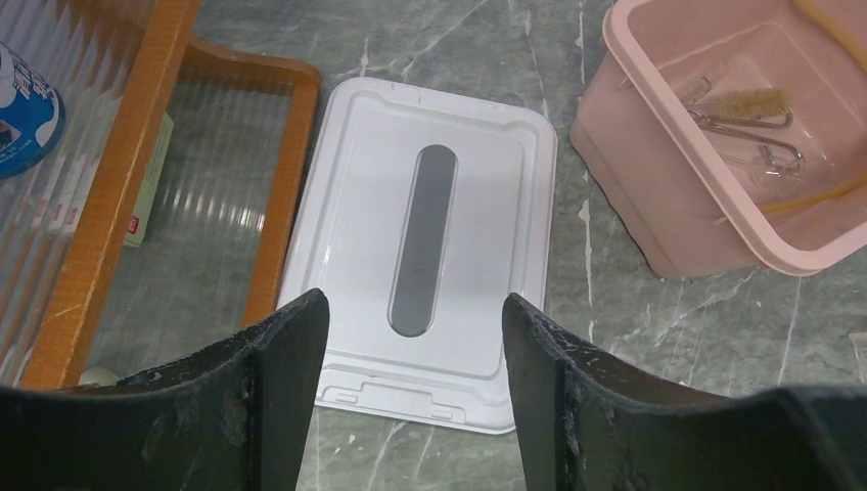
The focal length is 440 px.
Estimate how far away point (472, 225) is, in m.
0.380
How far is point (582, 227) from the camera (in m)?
0.405
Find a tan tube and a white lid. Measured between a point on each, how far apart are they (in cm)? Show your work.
Tan tube: pixel (818, 196), depth ≈ 39.4 cm
White lid: pixel (347, 225), depth ≈ 36.9 cm
Gap across the image ≈ 42.0 cm
Depth gap = 39.4 − 36.9 = 2.5 cm
Distance = √(gap across the image² + depth gap²) = √(42.0² + 2.5²) = 42.1 cm
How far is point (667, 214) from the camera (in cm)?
33.6
